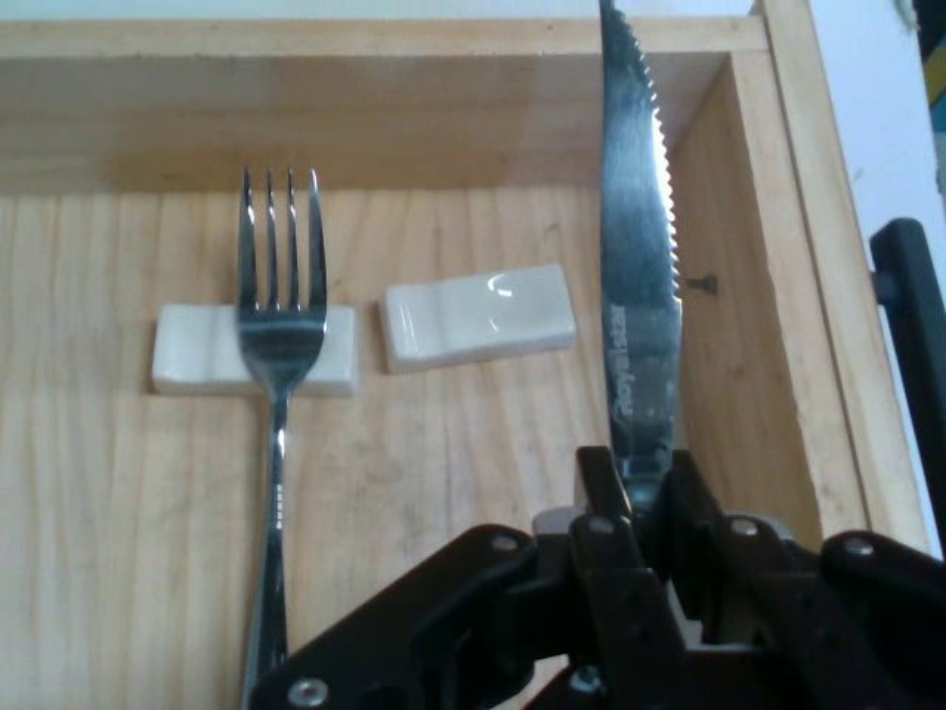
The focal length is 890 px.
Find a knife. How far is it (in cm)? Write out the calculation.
Location: (639, 283)
Edge pixels: (600, 263), (675, 260)
Apparent size = √((675 - 600)² + (263 - 260)²) = 75 px
Actual size ≈ 1.4 cm
Distance = focal length × actual size / apparent size = 890 × 1.4 / 75 = 16.6 cm
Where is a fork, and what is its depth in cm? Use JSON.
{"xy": [283, 385], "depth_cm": 33.2}
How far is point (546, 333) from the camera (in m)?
0.350
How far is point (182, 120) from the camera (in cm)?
33.0
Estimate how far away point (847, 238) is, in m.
0.291
